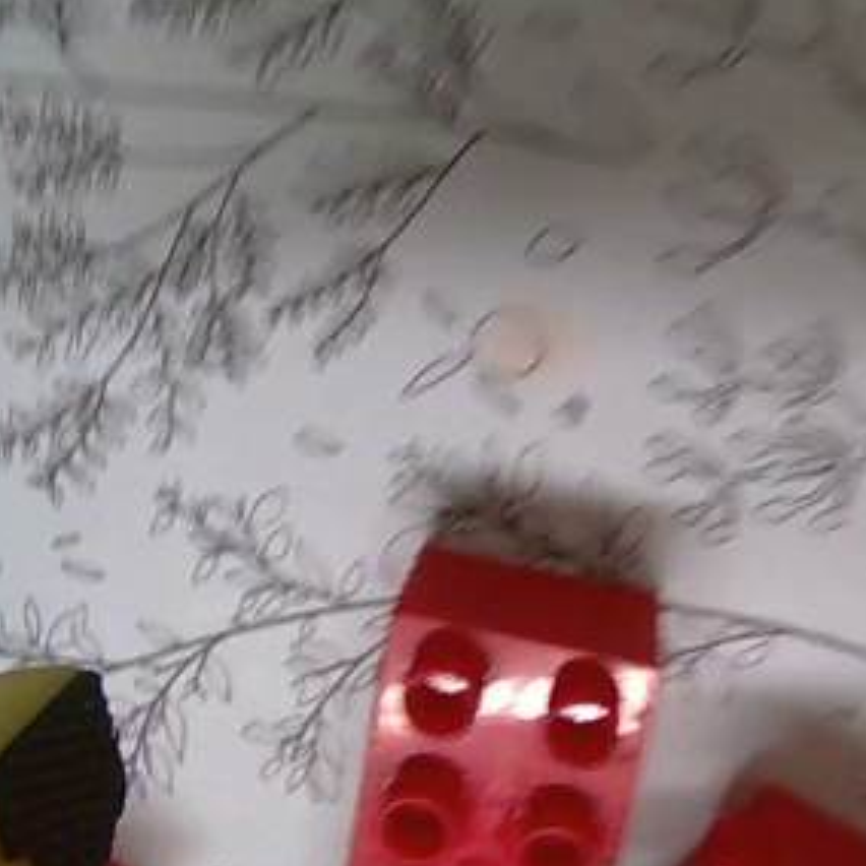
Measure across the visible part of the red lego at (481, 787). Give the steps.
Physical size ≈ 3.1 cm
Endpoints: (364, 765), (630, 817)
Size in pixels = √((630 - 364)² + (817 - 765)²) = 271 px
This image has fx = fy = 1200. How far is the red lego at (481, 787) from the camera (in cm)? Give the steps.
Distance = focal length × physical size / size in pixels = 1200 × 3.1 / 271 = 13.7 cm
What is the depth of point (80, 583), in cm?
15.8
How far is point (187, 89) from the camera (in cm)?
14.6
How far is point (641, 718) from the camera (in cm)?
13.5
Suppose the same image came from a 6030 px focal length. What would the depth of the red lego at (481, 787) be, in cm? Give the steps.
Distance = focal length × physical size / size in pixels = 6030 × 3.1 / 271 = 69.0 cm
